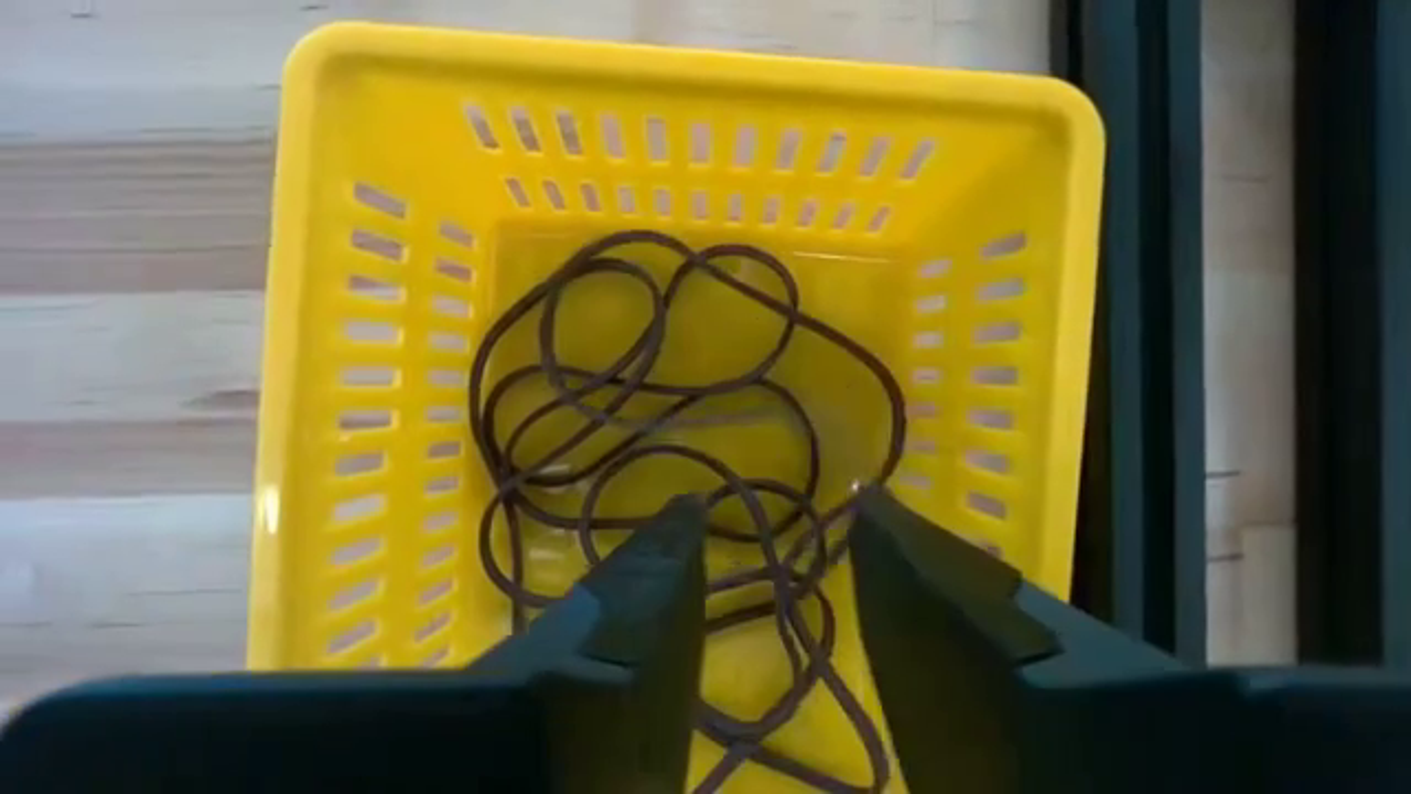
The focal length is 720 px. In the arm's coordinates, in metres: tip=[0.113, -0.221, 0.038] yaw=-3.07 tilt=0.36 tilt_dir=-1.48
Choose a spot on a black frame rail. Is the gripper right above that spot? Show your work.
Black frame rail: pixel (1136, 331)
Going straight down, the gripper lands at: (771, 484)
Offset right in the image: about 0.071 m
Offset up in the image: about 0.031 m
Image right, in the arm's axes = (cos(yaw), sin(yaw)) = (cos(-3.07), sin(-3.07)) = (-0.997, -0.072)
Image up, in the arm's axes = (-sin(yaw), cos(yaw)) = (0.072, -0.997)
Move = offset right * image right + offset up * image up = 0.071 * (-0.997, -0.072) + 0.031 * (0.072, -0.997) = (-0.069, -0.036) m
Goal = tip + move = (0.113, -0.221) + (-0.069, -0.036) = (0.044, -0.257) m
Length of the move = sqrt((-0.069)^2 + (-0.036)^2) = 0.078 m
Lined up (within 0.02 m)? 0.078 >= 0.02, so no
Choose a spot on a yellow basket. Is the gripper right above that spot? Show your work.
Yellow basket: pixel (353, 331)
Going straight down, the gripper lands at: (771, 484)
Offset right in the image: about -0.069 m
Offset up in the image: about 0.028 m
Image right, in the arm's axes = (cos(yaw), sin(yaw)) = (cos(-3.07), sin(-3.07)) = (-0.997, -0.072)
Image up, in the arm's axes = (-sin(yaw), cos(yaw)) = (0.072, -0.997)
Move = offset right * image right + offset up * image up = -0.069 * (-0.997, -0.072) + 0.028 * (0.072, -0.997) = (0.071, -0.023) m
Goal = tip + move = (0.113, -0.221) + (0.071, -0.023) = (0.184, -0.244) m
Length of the move = sqrt(0.071^2 + (-0.023)^2) = 0.075 m
Lined up (within 0.02 m)? 0.075 >= 0.02, so no
